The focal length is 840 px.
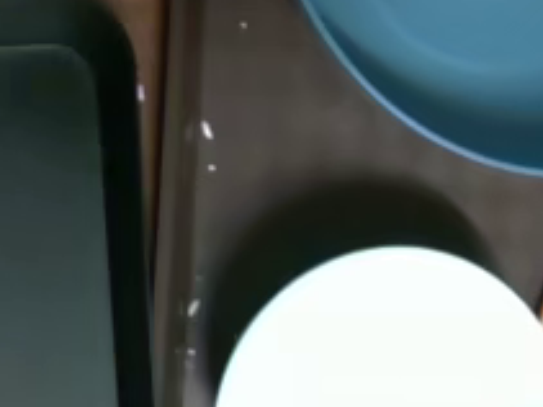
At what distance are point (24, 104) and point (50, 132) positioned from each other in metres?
0.01

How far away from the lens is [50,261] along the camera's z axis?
0.29m

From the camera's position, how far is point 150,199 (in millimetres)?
298

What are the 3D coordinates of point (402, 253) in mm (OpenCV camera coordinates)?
(40, 16, 273)

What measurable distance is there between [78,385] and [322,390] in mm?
88

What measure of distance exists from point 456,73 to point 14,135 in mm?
166

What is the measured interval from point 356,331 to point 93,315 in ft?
0.31

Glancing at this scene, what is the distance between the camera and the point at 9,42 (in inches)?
11.22

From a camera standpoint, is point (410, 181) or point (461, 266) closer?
point (461, 266)

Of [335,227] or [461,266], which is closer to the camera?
[461,266]

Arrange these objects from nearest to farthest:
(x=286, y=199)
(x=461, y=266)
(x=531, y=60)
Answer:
(x=461, y=266)
(x=286, y=199)
(x=531, y=60)

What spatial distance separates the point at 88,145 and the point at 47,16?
0.153ft

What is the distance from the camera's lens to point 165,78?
0.984 feet

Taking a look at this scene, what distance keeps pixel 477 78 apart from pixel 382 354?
11.0 centimetres

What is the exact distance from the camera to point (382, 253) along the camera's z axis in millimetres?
273

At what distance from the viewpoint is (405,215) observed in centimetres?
32.5

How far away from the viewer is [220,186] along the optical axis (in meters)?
0.30

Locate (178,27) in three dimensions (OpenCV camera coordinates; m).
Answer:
(-0.034, -0.063, 0.301)

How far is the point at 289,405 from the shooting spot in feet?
0.98

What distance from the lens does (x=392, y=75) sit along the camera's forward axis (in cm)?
31.4

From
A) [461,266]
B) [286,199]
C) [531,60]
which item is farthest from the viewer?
[531,60]

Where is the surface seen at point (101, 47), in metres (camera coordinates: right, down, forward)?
(-0.059, -0.053, 0.283)
